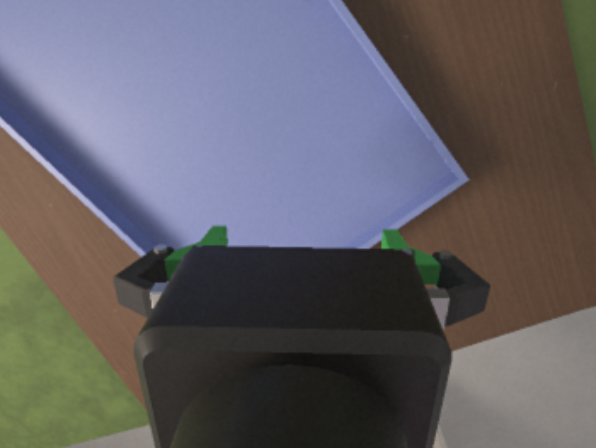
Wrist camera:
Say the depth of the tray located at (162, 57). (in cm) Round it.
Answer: 21 centimeters.
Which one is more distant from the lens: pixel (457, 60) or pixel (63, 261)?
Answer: Pixel (63, 261).
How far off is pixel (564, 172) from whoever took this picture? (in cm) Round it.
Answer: 22 centimeters.
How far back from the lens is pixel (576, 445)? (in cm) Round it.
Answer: 152 centimeters.
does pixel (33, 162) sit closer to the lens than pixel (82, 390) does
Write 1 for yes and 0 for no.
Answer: 1
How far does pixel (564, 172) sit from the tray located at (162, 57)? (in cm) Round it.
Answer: 23 centimeters.
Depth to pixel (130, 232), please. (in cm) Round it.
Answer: 24 centimeters.
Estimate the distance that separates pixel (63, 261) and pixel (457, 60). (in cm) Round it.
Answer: 27 centimeters.
